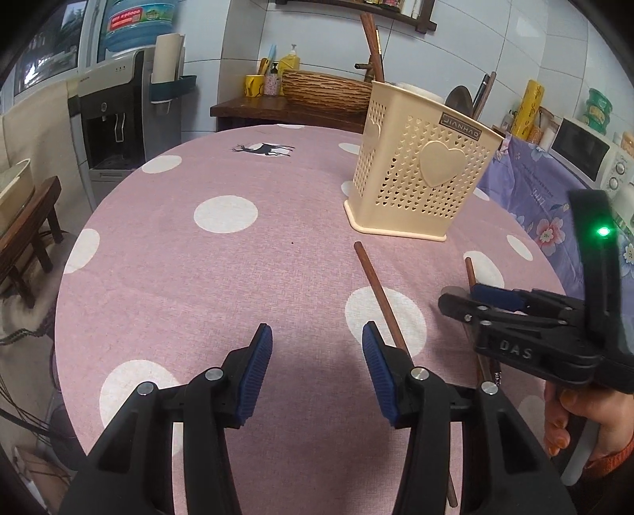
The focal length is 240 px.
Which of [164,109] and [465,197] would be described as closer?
[465,197]

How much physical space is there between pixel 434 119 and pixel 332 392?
23.0 cm

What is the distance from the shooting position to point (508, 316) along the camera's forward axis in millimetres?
116

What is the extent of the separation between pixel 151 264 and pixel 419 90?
0.812 m

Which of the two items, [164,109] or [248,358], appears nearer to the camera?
[248,358]

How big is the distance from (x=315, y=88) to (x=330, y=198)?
602mm

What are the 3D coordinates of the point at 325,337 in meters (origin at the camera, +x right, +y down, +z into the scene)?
(0.006, 0.051, 0.168)

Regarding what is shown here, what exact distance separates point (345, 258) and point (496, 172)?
86.3 cm

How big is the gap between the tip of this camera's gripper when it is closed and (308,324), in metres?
0.044

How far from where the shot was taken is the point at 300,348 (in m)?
0.159

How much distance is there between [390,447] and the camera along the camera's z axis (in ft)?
0.385

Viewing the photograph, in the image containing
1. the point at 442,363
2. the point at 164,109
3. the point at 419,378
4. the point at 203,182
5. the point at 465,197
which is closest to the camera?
the point at 419,378

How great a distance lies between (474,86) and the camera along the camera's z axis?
0.802 metres

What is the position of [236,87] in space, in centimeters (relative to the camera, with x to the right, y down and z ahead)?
(-34.1, -74.7, 77.5)

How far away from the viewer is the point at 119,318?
0.138 m

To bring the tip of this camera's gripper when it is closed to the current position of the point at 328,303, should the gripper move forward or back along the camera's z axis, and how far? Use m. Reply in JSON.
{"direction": "forward", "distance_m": 0.059}

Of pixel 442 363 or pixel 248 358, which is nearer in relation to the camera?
pixel 248 358

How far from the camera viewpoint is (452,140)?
0.182m

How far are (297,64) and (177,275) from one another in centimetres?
116.2

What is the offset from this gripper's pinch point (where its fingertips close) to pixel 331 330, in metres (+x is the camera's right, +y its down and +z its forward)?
(0.010, 0.012, 0.042)

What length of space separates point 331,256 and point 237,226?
99 millimetres

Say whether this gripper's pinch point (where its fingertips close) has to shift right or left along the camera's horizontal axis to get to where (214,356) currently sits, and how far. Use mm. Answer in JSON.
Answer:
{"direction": "left", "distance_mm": 67}

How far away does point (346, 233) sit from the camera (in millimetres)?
257

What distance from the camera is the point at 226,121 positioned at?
75.0 centimetres

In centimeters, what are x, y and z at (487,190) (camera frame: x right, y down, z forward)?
(61.4, -27.4, 69.4)

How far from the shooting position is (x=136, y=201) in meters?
0.235

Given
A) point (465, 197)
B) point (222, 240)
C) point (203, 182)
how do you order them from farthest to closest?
point (203, 182) → point (465, 197) → point (222, 240)
